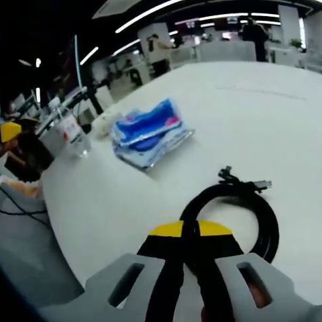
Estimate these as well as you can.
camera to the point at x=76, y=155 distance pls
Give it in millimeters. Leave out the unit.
387
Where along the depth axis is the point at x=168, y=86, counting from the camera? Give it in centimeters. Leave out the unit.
54.1
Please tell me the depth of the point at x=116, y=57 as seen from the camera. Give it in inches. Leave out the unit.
145.1
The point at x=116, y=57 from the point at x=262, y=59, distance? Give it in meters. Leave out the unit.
4.280
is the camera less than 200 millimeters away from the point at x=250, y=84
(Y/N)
N
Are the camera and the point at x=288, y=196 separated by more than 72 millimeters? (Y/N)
Y
